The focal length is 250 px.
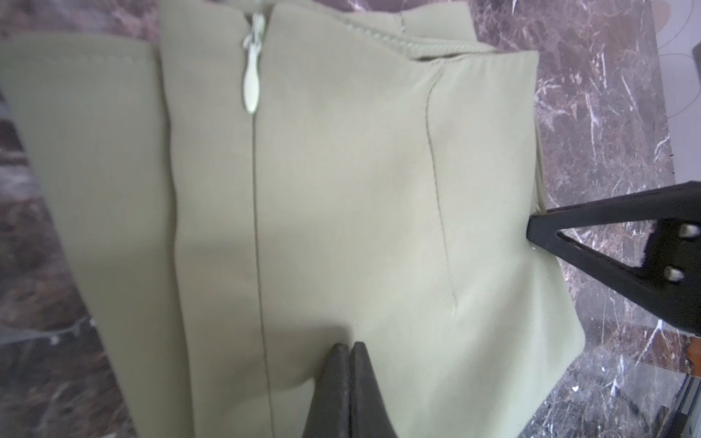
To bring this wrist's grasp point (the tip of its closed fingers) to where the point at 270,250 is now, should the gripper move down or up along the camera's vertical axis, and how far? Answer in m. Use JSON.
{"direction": "up", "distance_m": 0.041}

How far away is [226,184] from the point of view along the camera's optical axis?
0.08m

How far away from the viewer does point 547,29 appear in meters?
0.22

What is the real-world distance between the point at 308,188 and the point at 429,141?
0.06m

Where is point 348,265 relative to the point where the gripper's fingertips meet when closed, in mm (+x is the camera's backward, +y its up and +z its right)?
(-1, 34, 1)

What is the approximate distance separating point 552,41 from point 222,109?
11.39 inches

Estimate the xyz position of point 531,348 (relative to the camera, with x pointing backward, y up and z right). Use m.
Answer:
(-0.141, -0.070, 0.106)

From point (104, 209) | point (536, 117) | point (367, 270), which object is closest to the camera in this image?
point (104, 209)

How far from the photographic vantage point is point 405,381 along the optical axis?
0.11m

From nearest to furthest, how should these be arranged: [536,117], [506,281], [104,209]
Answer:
[104,209] < [506,281] < [536,117]

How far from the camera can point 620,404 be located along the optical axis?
24.5 centimetres

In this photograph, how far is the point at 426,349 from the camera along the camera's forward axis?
11.3 centimetres

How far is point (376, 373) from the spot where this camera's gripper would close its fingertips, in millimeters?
18

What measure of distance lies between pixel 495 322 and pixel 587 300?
0.540ft

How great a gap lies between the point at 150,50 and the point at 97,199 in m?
0.04

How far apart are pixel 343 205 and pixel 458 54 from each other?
3.68 inches

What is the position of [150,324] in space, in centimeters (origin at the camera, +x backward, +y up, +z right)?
(-7.2, -2.9, -5.8)

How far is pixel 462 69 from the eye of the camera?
0.12 metres

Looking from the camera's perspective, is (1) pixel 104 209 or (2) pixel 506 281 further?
(2) pixel 506 281

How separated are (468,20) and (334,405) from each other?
18.0cm

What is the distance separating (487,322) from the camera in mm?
132

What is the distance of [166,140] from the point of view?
0.07m

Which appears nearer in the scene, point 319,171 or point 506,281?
point 319,171

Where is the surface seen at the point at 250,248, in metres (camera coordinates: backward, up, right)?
(-0.080, -0.009, -0.032)

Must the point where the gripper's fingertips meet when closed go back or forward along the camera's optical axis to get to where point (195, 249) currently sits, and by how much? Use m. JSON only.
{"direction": "back", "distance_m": 0.020}

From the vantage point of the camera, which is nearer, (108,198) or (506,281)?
(108,198)

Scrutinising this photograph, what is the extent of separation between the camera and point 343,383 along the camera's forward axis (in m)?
0.07
